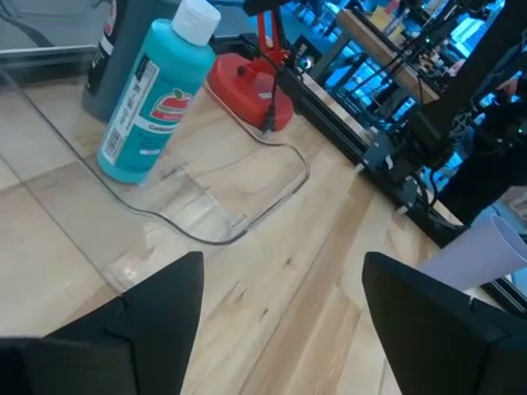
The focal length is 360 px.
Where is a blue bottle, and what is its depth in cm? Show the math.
Position in the image: (175, 59)
Edge pixels: (131, 75), (189, 104)
Size in pixels = √((189 - 131)² + (104 - 75)²) = 65 px
True size ≈ 4.6 cm
Distance = focal length × true size / size in pixels = 360 × 4.6 / 65 = 25.5 cm
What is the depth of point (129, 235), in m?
0.30
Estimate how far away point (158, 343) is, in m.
0.07
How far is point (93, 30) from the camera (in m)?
0.41
